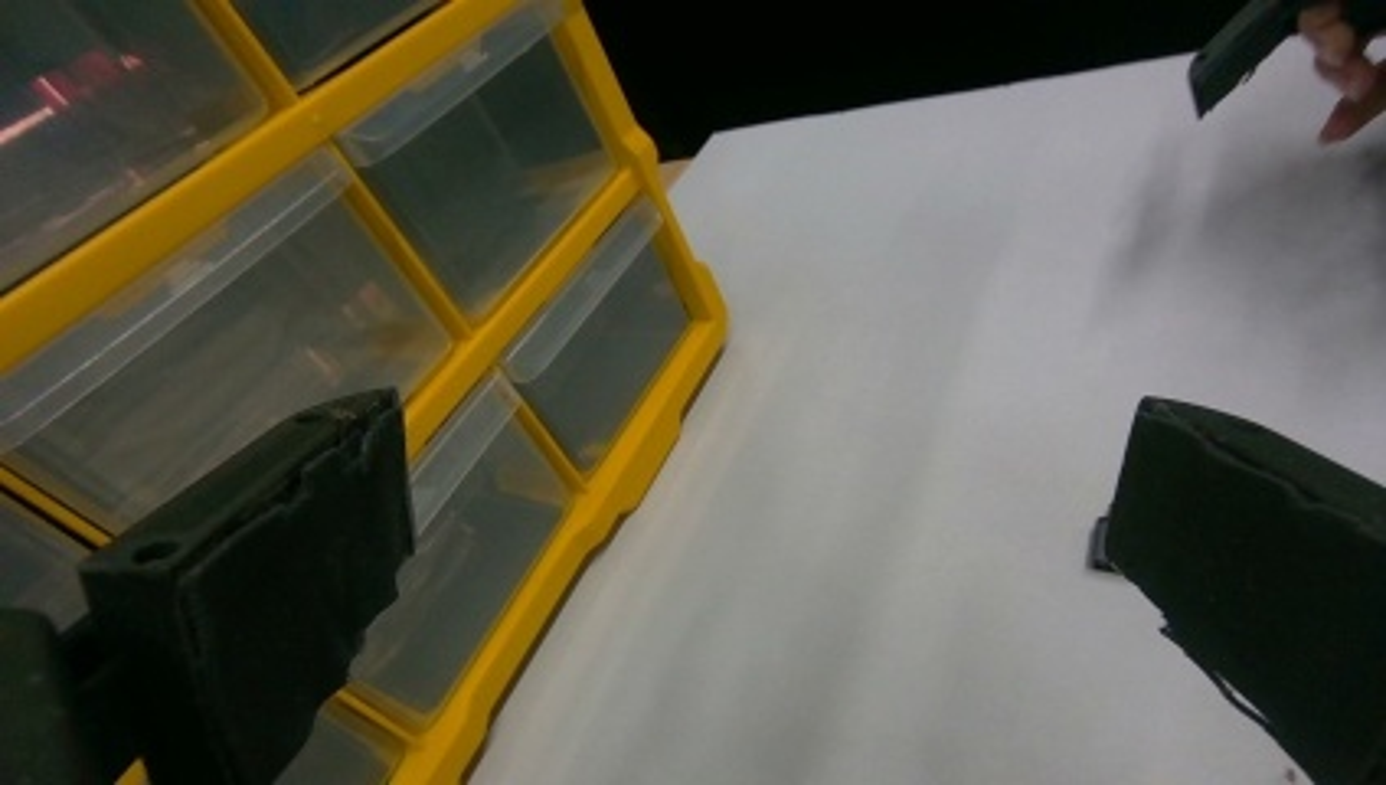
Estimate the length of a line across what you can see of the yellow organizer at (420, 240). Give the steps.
Actual span: about 21.3 cm
Edges: (137, 204), (622, 514)
Span in pixels = sqrt((622 - 137)^2 + (514 - 204)^2) = 576 px
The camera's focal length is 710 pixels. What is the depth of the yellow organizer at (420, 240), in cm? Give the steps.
Depth = focal length * actual span / span in pixels = 710 * 21.3 / 576 = 26.3 cm
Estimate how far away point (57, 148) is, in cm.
17.5
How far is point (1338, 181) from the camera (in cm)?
32.0
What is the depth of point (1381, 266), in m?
0.283
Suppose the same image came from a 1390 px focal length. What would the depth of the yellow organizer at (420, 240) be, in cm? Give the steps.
Depth = focal length * actual span / span in pixels = 1390 * 21.3 / 576 = 51.4 cm
